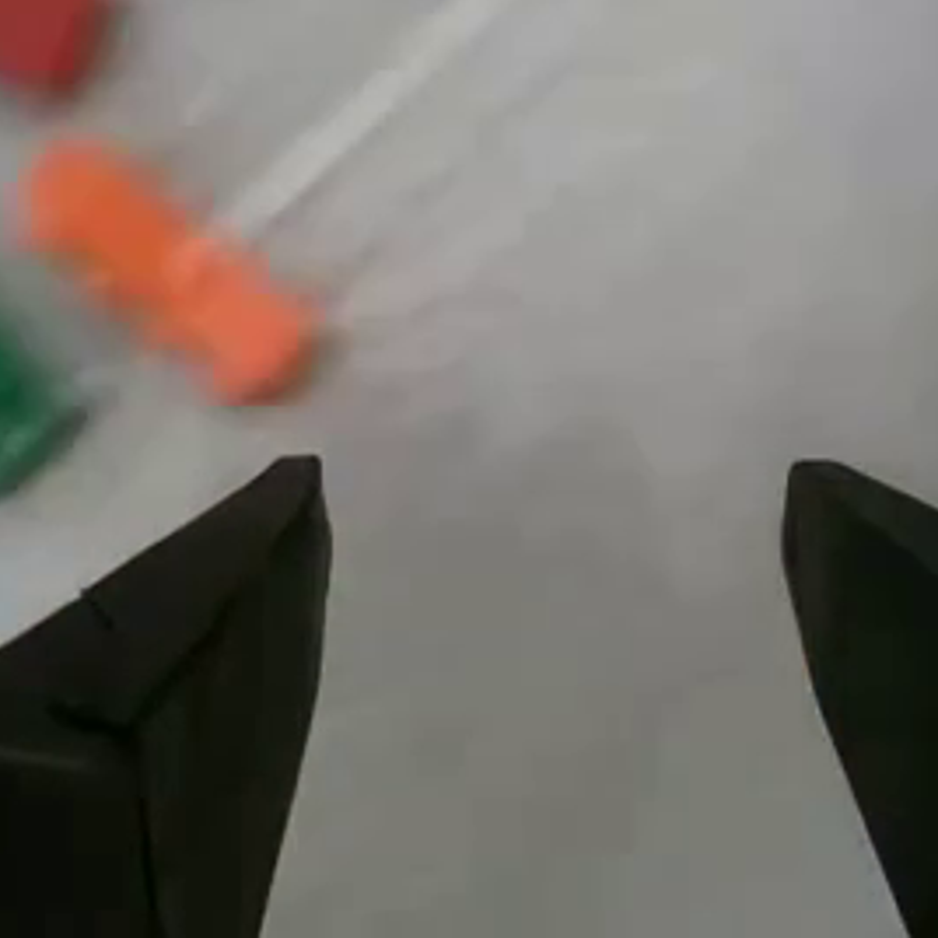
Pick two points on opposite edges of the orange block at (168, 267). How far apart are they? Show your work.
Physical size ≈ 2.4 cm
Edge pixels: (127, 319), (204, 224)
Size in the image = √((204 − 127)² + (319 − 224)²) = 122 px
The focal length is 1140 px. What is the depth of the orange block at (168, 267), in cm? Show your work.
Depth = focal length × physical size ÷ size in the image = 1140 × 2.4 ÷ 122 = 22.4 cm
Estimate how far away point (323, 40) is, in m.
0.260
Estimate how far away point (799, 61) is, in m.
0.262
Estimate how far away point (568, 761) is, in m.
0.246
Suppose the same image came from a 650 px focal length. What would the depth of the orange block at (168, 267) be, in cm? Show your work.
Depth = focal length × physical size ÷ size in the image = 650 × 2.4 ÷ 122 = 12.8 cm
